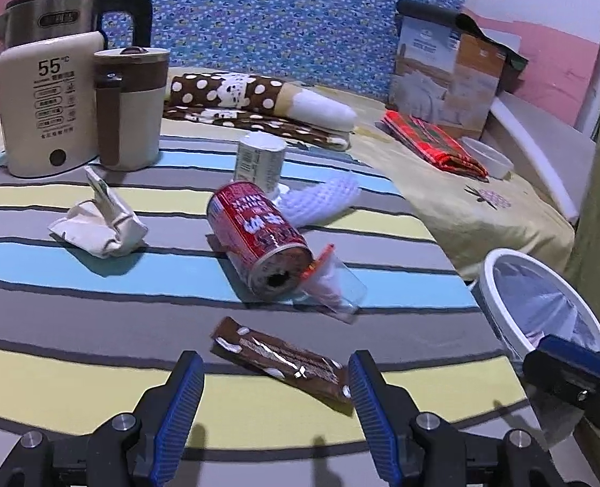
### Is the brown-topped mug located at (132, 105) nearer than 20cm to the camera or not?
Options: No | Yes
No

### From this vantage point, how far off is the cream box located at (49, 111)?
Options: 38.5cm | 25.6cm | 11.3cm | 17.1cm
25.6cm

### Which one is closer up, the point at (208, 476) or the brown snack wrapper located at (282, 360)?
Options: the brown snack wrapper located at (282, 360) | the point at (208, 476)
the point at (208, 476)

### Camera distance of the small roll located at (259, 159)?
Options: 20.9cm | 14.2cm | 30.8cm | 9.7cm
30.8cm

